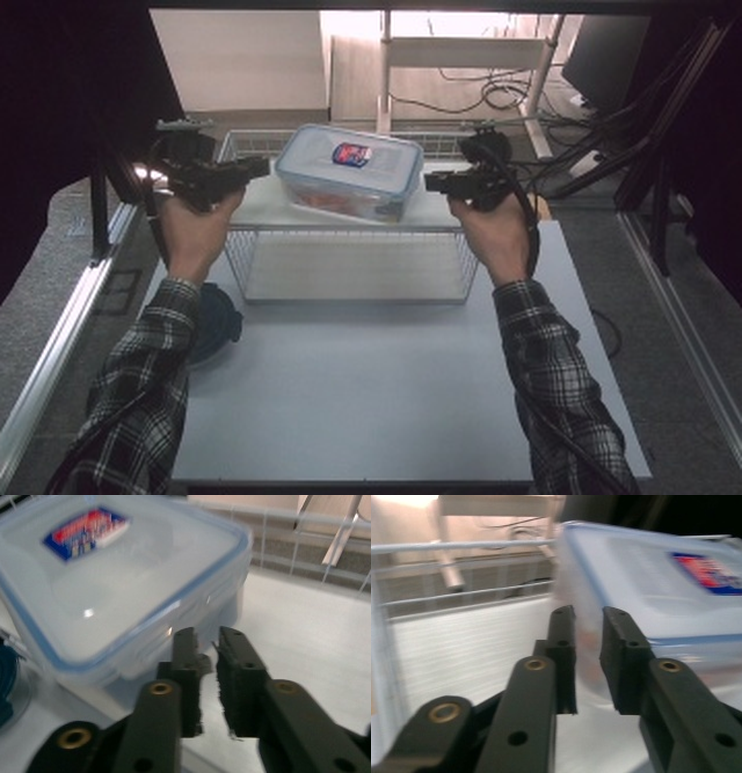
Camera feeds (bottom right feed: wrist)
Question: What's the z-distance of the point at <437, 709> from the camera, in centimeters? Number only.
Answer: 6.0

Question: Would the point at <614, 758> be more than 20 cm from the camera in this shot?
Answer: Yes.

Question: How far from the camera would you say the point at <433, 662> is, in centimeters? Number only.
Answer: 36.8

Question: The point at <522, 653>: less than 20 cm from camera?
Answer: No.

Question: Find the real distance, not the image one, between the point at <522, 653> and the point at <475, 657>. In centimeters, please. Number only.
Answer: 7.1

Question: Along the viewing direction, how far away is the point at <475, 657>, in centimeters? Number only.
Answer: 39.1

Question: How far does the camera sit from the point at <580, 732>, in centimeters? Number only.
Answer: 34.3

